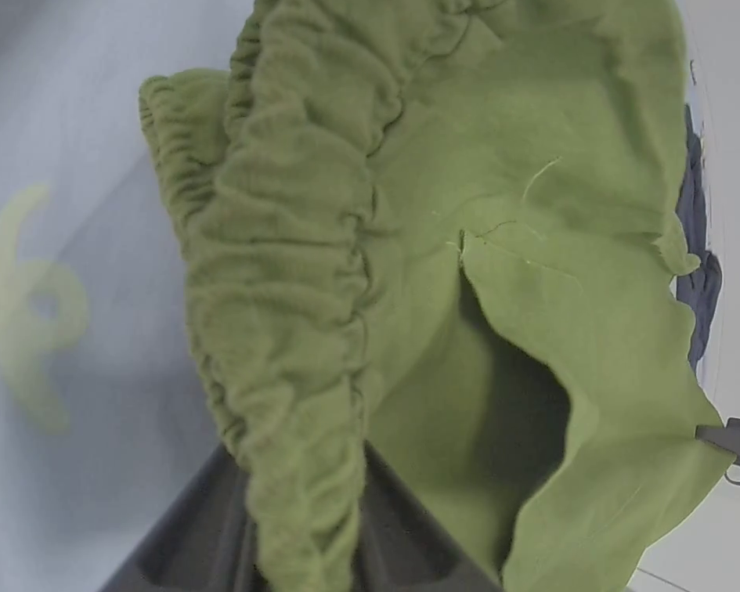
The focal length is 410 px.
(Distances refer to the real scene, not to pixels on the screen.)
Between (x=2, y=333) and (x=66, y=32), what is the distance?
0.07 metres

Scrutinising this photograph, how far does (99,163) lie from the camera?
0.245 ft

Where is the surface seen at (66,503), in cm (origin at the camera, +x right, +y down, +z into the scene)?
(-6.9, 5.3, 7.6)

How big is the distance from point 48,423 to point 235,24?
4.49 inches

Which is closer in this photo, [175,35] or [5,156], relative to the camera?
[5,156]

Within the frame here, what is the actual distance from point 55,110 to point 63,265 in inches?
1.39

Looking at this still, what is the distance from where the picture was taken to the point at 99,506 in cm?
8.2

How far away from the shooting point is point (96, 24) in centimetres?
6.8

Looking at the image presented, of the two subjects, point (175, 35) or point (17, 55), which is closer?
point (17, 55)

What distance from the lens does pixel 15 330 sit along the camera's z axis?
67 mm

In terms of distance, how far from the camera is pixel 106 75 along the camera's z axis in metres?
0.07

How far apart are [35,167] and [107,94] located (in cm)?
2.4

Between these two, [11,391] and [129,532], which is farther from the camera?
[129,532]

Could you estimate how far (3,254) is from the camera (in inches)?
2.49

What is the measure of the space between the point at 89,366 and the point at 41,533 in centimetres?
4.6

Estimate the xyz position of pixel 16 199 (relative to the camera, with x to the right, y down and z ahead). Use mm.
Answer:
(-74, -18, 63)

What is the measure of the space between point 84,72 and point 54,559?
0.395 ft

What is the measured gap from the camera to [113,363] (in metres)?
0.08

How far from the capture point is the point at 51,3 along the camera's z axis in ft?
0.20

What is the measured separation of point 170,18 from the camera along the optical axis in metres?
0.08

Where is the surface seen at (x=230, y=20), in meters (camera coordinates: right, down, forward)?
(-0.037, -0.076, 0.091)
